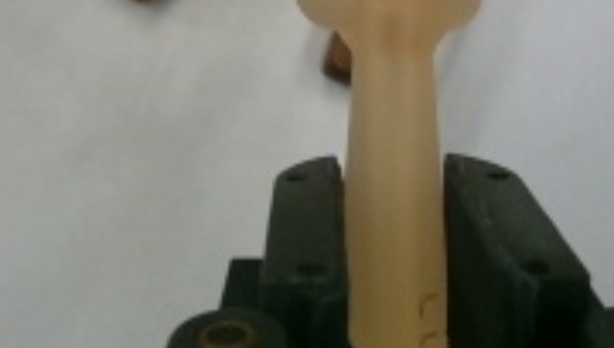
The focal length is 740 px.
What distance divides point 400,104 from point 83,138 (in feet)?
0.299

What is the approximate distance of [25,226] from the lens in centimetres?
15.4

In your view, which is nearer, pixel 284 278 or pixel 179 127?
pixel 284 278

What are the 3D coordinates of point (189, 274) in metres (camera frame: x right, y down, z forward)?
(-0.024, 0.021, 0.154)

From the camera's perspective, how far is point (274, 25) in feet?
0.513

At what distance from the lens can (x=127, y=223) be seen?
0.154 m

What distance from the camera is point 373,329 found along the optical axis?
88 millimetres

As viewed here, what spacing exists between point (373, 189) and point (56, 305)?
0.093m

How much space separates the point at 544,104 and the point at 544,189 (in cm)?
1.8

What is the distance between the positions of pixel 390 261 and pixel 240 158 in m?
0.074

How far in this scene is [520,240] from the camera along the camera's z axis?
80mm

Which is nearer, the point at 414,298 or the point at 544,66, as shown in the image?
the point at 414,298

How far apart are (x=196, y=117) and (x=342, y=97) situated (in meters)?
0.031

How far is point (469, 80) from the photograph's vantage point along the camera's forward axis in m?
0.157

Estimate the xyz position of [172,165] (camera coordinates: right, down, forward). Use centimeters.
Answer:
(-2.8, -0.2, 15.5)

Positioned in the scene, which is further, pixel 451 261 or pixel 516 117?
pixel 516 117

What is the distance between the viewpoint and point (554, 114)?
157mm

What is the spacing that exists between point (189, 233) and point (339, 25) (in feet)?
0.268

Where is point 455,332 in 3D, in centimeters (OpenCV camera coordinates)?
(1.8, 1.9, 8.8)

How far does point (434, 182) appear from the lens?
8.8cm

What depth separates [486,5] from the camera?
15.7 cm
